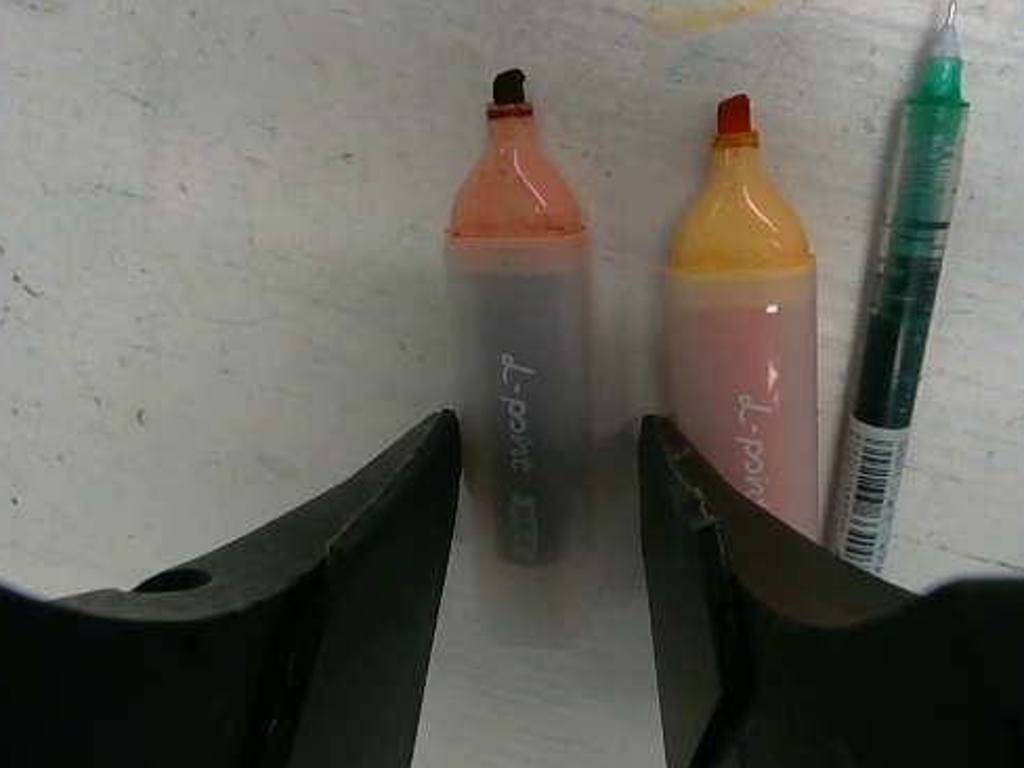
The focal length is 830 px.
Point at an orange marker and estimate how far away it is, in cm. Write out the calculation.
Location: (741, 261)
Edge pixels: (670, 318), (815, 316)
Apparent span = sqrt((815 - 670)^2 + (318 - 316)^2) = 145 px
Actual span ≈ 2.3 cm
Depth = focal length * actual span / apparent span = 830 * 2.3 / 145 = 13.2 cm
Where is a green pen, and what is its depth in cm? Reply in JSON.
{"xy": [924, 187], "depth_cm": 12.2}
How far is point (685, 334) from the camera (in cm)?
13.1
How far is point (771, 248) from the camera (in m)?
0.12
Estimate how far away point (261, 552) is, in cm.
8.6
